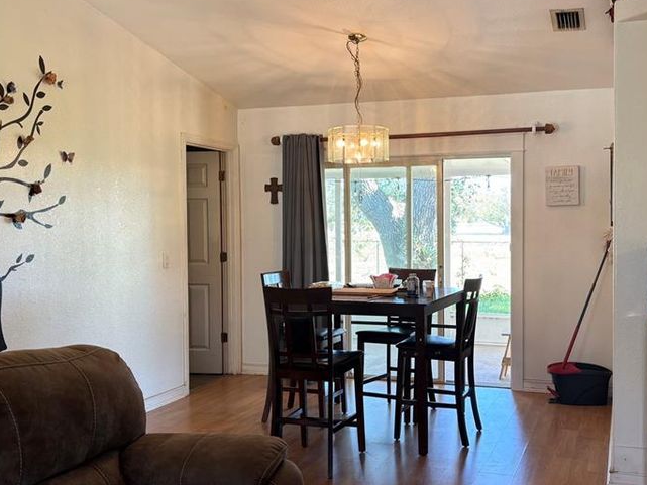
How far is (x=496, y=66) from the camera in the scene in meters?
4.76

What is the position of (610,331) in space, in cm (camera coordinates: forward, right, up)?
(491, 224, -70)

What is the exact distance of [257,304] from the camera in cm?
609

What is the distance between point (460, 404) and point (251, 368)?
2.68 metres

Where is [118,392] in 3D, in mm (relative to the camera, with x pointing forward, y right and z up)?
(2309, -700, -518)

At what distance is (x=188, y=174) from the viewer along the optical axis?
625 cm

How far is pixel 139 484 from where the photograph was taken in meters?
2.24

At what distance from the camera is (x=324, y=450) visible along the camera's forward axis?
401 centimetres

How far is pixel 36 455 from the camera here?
1.95 m

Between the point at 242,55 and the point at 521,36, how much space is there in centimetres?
207

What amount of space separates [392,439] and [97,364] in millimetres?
2366

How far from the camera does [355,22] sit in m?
4.23

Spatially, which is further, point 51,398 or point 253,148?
point 253,148

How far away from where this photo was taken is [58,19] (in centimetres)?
420

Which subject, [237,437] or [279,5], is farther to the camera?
[279,5]

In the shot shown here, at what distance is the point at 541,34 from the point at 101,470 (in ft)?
11.9

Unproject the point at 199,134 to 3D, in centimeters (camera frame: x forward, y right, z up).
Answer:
(559, -103, 90)

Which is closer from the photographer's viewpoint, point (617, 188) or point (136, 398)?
point (136, 398)

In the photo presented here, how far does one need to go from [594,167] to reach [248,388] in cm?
337

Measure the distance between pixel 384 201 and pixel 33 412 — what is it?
415cm

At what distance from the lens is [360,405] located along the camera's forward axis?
382 centimetres

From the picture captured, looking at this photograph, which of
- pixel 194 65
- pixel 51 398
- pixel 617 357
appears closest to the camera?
pixel 51 398

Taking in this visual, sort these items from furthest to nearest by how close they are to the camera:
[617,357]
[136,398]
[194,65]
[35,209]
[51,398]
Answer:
[194,65], [35,209], [617,357], [136,398], [51,398]
